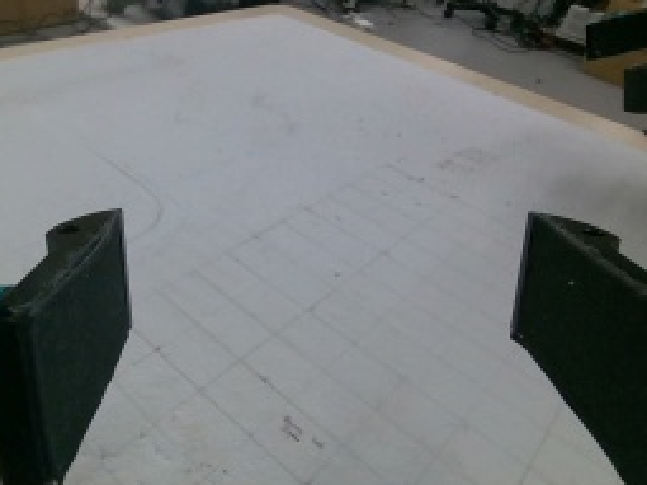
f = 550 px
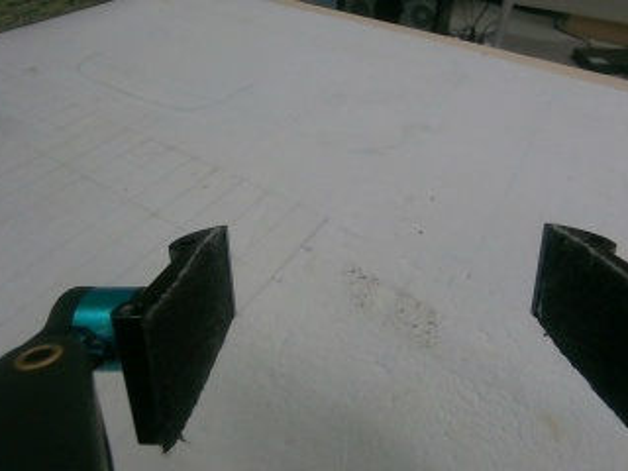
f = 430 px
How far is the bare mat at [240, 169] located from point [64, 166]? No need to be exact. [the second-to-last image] 0.10 metres.
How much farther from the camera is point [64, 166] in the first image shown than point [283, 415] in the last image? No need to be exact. 0.13 metres.
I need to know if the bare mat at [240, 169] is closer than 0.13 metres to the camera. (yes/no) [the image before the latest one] No.
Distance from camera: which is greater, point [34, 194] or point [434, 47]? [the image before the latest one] Point [434, 47].
